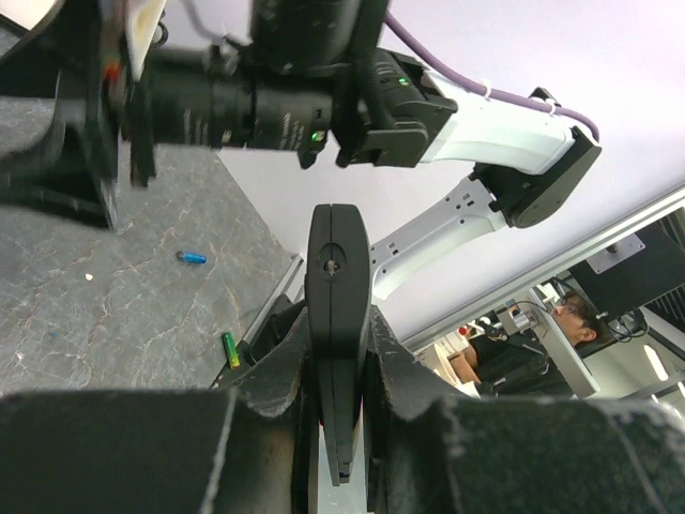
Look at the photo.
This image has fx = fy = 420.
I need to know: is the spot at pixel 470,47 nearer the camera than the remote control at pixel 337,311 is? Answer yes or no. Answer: No.
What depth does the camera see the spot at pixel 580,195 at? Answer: Roughly 807 mm.
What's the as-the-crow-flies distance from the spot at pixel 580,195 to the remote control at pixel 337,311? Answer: Roughly 861 mm.
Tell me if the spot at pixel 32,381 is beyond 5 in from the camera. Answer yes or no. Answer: Yes.
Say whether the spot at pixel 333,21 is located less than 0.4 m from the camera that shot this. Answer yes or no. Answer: Yes.
